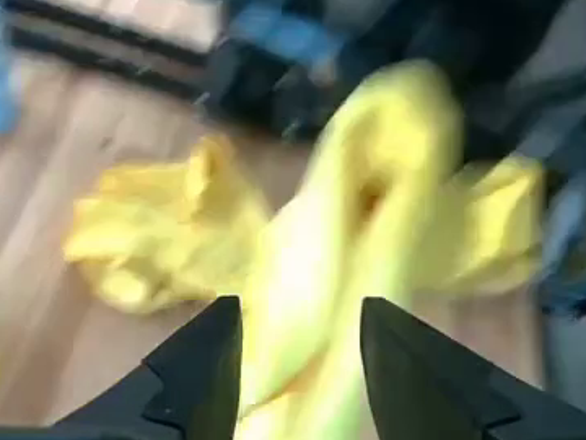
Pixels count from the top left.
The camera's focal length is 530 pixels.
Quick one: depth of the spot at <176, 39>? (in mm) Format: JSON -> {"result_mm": 640}
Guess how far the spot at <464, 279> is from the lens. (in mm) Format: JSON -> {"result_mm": 557}
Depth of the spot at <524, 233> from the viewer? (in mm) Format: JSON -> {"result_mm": 555}
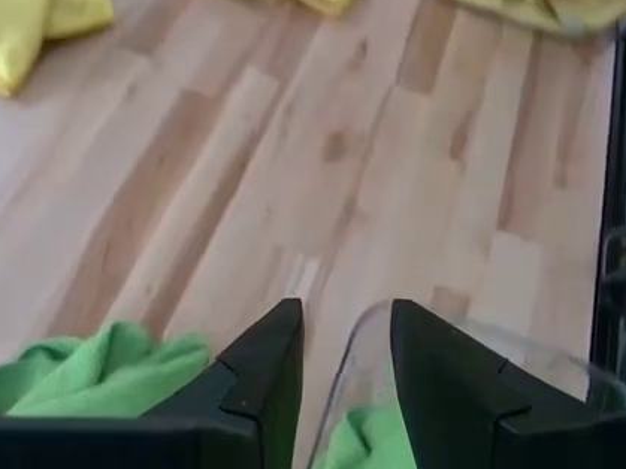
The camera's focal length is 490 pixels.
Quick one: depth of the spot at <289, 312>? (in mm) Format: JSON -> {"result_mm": 96}
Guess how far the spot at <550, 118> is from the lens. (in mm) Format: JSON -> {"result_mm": 495}
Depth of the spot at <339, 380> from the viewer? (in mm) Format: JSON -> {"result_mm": 355}
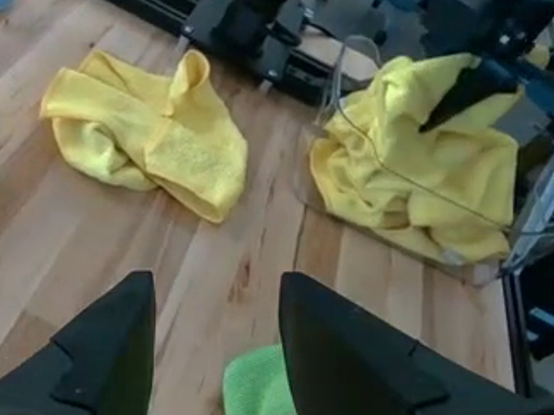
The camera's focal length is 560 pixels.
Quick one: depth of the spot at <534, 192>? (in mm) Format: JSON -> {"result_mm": 667}
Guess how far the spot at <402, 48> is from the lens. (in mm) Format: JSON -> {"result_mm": 3026}
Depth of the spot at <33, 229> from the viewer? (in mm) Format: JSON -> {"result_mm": 396}
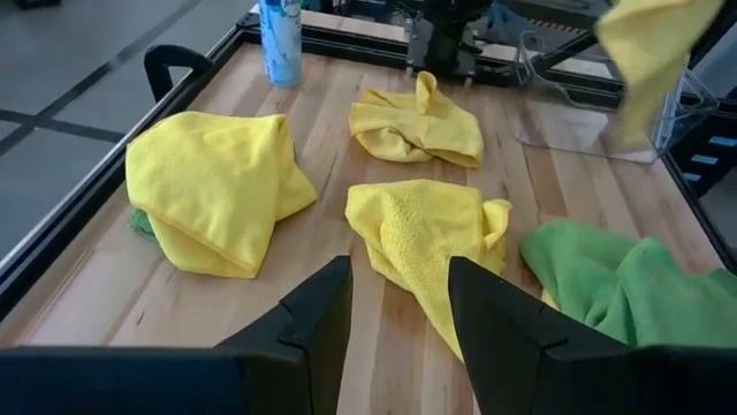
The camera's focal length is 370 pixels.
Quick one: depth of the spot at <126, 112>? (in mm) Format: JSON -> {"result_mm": 1858}
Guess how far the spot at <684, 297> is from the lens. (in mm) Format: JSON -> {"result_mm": 325}
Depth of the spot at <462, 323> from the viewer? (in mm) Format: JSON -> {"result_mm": 94}
